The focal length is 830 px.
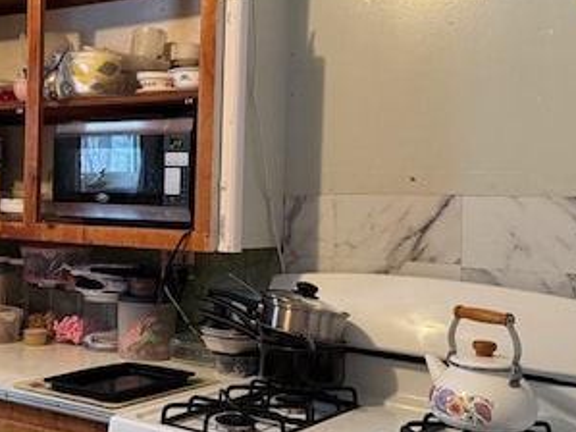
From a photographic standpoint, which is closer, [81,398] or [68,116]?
[81,398]

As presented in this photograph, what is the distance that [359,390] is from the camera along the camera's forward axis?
2.07 meters

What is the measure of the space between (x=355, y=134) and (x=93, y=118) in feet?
2.55

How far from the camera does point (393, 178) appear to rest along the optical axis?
2138 millimetres

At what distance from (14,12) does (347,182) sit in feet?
4.29

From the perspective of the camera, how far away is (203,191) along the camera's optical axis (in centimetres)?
201

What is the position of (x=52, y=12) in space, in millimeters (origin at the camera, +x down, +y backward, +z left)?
(-641, -2533, 738)

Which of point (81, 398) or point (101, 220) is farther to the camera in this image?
point (101, 220)

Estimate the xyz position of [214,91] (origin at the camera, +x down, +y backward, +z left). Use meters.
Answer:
(-0.30, -2.00, 0.18)

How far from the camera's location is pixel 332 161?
7.27ft

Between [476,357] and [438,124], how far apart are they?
24.7 inches

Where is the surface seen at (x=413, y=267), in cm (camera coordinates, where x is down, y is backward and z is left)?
(12, -211, -30)

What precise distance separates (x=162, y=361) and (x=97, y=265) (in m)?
0.34

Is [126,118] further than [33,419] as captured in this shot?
Yes

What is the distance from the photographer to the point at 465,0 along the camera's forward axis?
2040 millimetres

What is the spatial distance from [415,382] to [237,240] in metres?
0.53

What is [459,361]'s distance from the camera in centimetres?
167

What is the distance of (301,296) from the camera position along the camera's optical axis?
6.55ft

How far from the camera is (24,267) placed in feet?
8.45

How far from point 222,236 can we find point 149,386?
395 mm

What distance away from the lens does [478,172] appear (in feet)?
6.67
